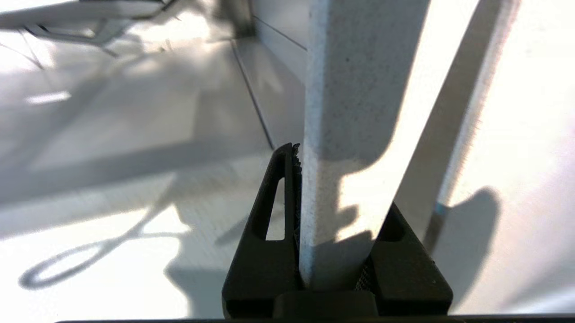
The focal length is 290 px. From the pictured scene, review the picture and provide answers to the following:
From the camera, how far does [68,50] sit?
75.4 centimetres

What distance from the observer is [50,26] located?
0.61m

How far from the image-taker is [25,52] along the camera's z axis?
0.75 m

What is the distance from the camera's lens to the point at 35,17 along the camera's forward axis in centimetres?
57.4

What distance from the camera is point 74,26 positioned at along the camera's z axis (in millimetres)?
619
